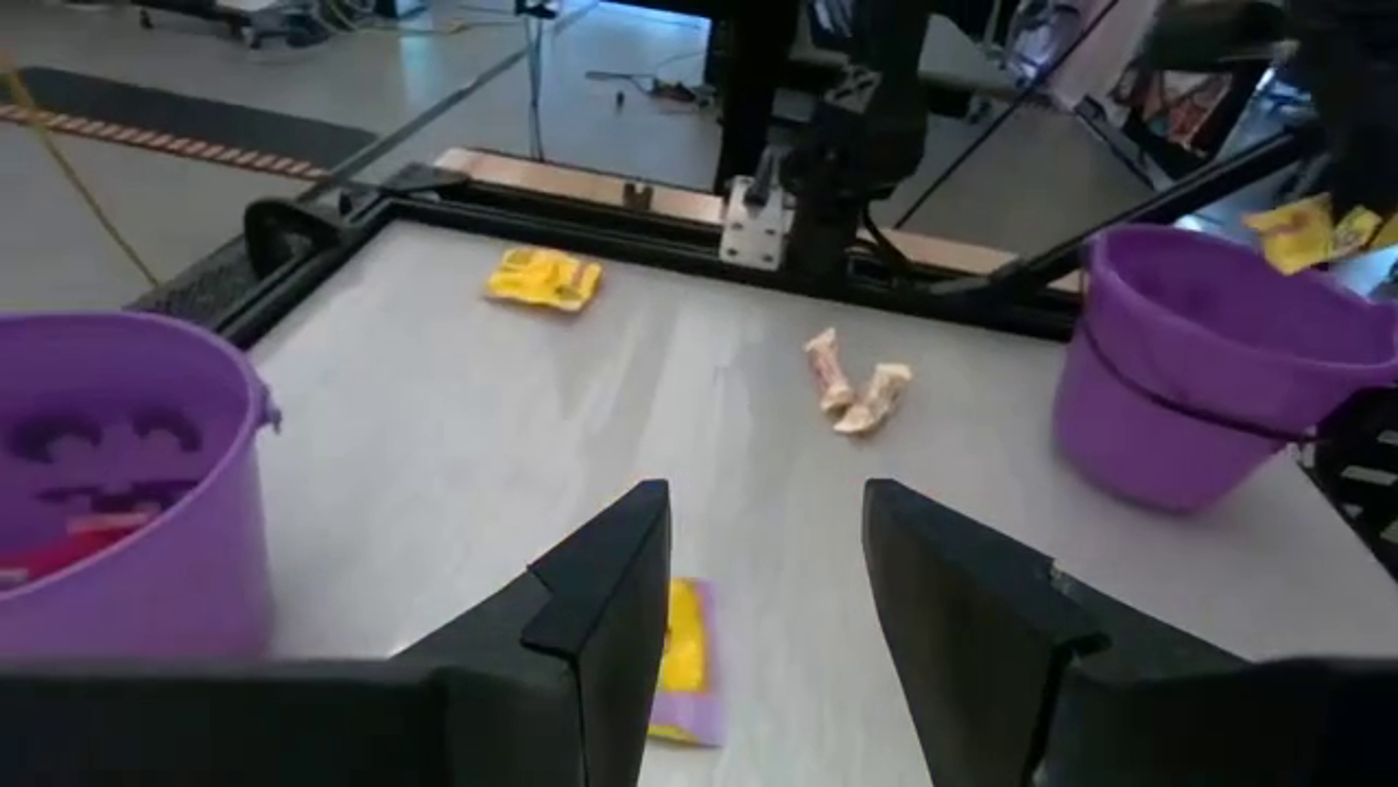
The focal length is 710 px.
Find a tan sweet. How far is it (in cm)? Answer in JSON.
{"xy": [822, 350], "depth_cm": 50.6}
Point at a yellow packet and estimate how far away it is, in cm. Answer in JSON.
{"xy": [540, 276], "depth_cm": 53.6}
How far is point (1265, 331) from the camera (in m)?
0.443
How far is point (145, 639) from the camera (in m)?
0.220
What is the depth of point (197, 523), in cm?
21.6
